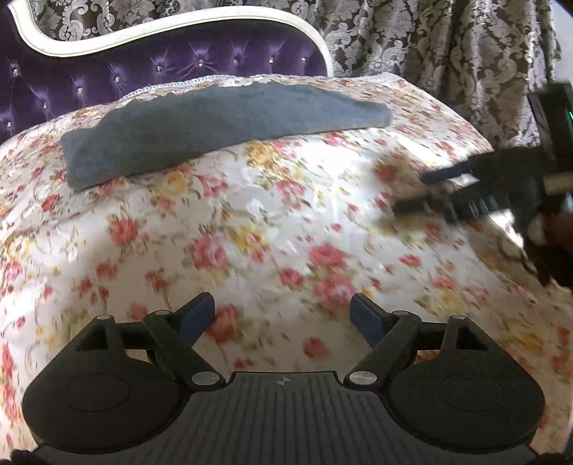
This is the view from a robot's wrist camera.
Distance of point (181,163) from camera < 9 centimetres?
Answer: no
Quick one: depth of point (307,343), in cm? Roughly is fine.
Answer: 14 centimetres
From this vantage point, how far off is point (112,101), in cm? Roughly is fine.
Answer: 44 centimetres
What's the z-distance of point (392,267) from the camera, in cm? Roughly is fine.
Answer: 17 centimetres
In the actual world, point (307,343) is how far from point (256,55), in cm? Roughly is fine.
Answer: 64 centimetres
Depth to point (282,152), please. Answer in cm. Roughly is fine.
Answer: 24 centimetres
